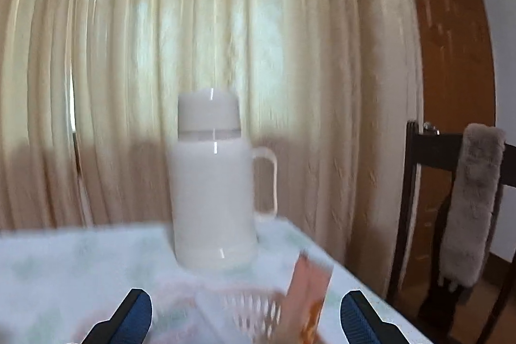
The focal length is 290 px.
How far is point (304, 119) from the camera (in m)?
0.981
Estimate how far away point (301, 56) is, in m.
0.905
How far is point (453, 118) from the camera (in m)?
1.278
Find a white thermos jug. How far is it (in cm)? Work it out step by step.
Location: (210, 161)
Edge pixels: (221, 90), (223, 268)
Size in pixels = √((223 - 221)² + (268 - 90)²) = 178 px
Real size ≈ 24.1 cm
Depth = focal length × real size / size in pixels = 290 × 24.1 / 178 = 39.3 cm
